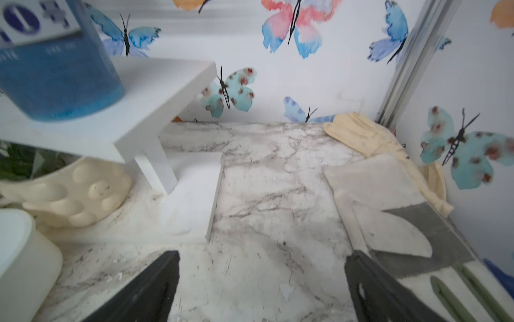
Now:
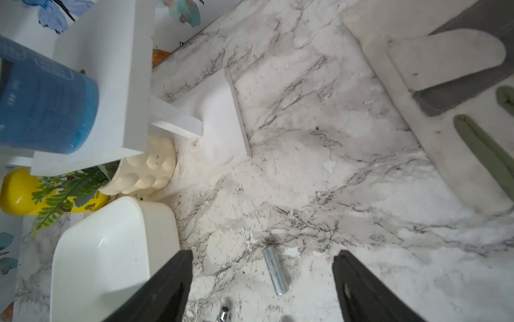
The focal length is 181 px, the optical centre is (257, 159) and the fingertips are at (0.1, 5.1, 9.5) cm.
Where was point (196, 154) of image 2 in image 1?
[150, 209]
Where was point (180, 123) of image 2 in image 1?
[159, 169]
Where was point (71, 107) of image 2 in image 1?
[91, 90]
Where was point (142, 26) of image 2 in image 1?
[194, 84]
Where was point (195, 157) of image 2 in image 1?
[146, 211]
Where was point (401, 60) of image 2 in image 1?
[361, 218]
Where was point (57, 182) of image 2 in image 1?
out of view
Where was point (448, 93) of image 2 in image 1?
[396, 263]
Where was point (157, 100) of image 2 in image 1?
[156, 140]
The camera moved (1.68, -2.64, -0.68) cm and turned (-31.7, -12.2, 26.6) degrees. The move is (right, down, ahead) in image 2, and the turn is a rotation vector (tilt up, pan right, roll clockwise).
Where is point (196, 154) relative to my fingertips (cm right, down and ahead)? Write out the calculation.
In image 1: (150, 209)
Lens distortion: small, but non-square pixels can throw off triangulation
Depth by eye ≈ 28.4 cm
Right of the camera = (x - centre x) · depth / focal length = (196 - 257) · 28.4 / 181 = -9.6 cm
Down from the camera = (y - centre y) · depth / focal length = (154 - 159) · 28.4 / 181 = -0.8 cm
From the fingertips = (right, down, depth) - fingertips = (-9.6, -0.8, 28.4) - (0.1, 5.1, 9.5) = (-9.7, -5.9, 18.9) cm
Between the fingers? no
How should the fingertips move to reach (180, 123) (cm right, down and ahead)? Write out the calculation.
In image 1: (159, 169)
Lens distortion: small, but non-square pixels can throw off triangulation
Depth by eye ≈ 24.8 cm
Right of the camera ≈ -10.6 cm
Down from the camera ≈ -4.7 cm
From the fingertips = (right, down, depth) - fingertips = (-10.6, -4.7, 24.8) - (0.1, 5.1, 9.5) = (-10.7, -9.8, 15.3) cm
Between the fingers? no
